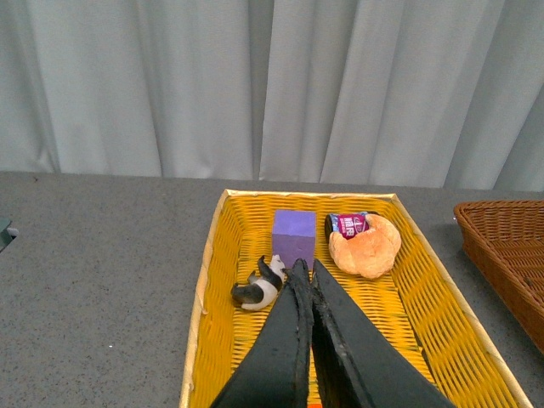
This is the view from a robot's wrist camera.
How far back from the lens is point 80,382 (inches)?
I'd say 13.2 in.
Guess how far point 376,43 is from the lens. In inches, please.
Somewhere near 21.0 in.
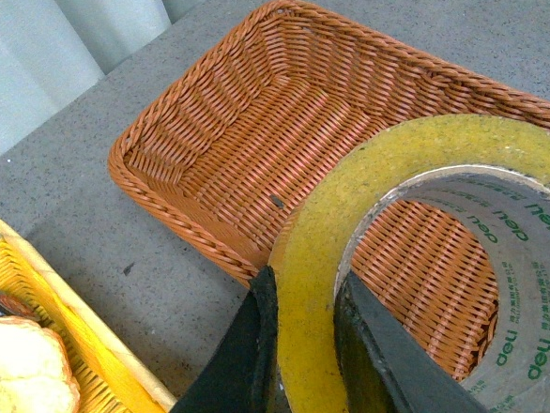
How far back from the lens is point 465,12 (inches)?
I'd say 16.8 in.
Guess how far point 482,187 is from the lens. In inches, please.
Somewhere near 4.4 in.
